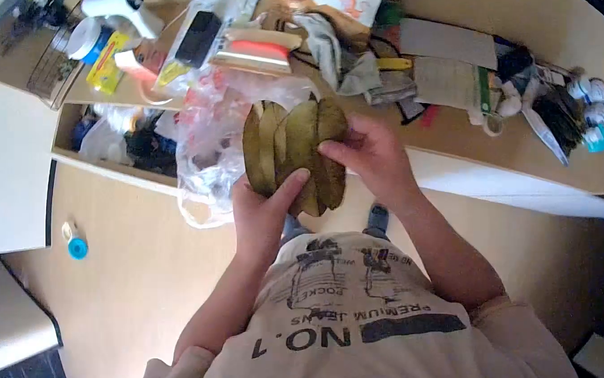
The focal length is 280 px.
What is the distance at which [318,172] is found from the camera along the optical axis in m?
0.316

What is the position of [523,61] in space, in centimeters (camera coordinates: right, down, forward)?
(52.4, -29.8, 44.2)

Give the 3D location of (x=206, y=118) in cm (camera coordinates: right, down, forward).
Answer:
(-19.0, -13.7, 50.9)

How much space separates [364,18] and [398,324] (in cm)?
45.1

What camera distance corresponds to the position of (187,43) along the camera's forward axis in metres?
0.532

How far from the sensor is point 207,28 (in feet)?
1.755

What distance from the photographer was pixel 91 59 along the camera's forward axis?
1.870ft

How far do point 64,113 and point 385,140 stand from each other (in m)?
1.143

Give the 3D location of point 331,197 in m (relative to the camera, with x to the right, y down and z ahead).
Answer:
(0.035, 0.011, 0.329)

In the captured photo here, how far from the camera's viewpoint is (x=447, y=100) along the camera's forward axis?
18.88 inches

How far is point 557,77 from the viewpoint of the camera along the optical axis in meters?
0.430

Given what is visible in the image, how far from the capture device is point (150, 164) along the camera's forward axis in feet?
2.311

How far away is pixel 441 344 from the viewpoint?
7.88 inches

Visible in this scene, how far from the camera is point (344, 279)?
34.3 cm
